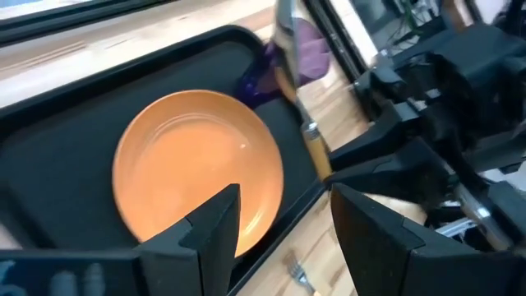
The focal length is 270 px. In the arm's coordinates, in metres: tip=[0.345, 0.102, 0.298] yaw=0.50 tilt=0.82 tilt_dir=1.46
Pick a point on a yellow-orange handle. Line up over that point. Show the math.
Yellow-orange handle: pixel (315, 143)
Going straight down, the gripper lands at: (155, 220)
Offset right in the image ≈ 0.063 m
Offset up in the image ≈ 0.048 m
Image right, in the arm's axes = (cos(yaw), sin(yaw)) = (cos(0.50), sin(0.50)) = (0.878, 0.479)
Image up, in the arm's axes = (-sin(yaw), cos(yaw)) = (-0.479, 0.878)
Move = offset right × image right + offset up × image up = 0.063 × (0.878, 0.479) + 0.048 × (-0.479, 0.878) = (0.032, 0.072) m
Goal = tip + move = (0.345, 0.102) + (0.032, 0.072) = (0.377, 0.174) m
Length of the move = √(0.032² + 0.072²) = 0.079 m
Lined up to begin with (within 0.02 m)? 0.079 ≥ 0.02, so no
